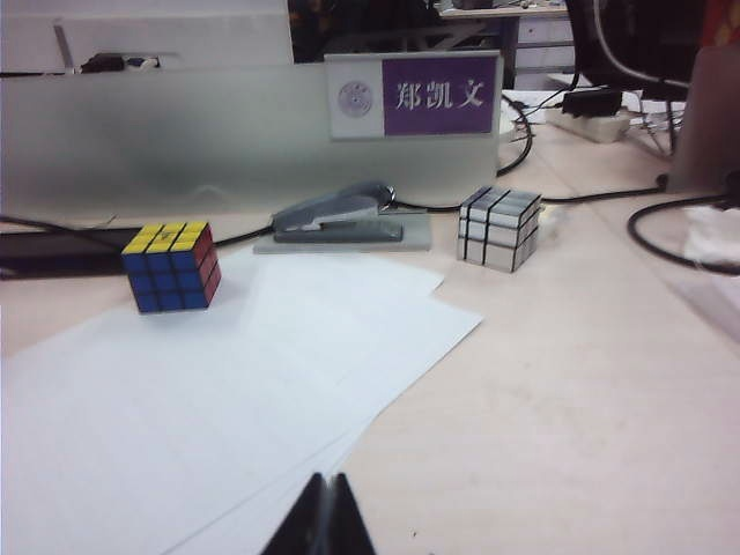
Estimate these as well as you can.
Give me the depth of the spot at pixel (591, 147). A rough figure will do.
80 cm.
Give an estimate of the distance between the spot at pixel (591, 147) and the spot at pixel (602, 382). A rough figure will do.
55 cm.
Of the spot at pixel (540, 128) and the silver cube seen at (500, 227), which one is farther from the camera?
The spot at pixel (540, 128).
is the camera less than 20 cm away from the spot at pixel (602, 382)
No.
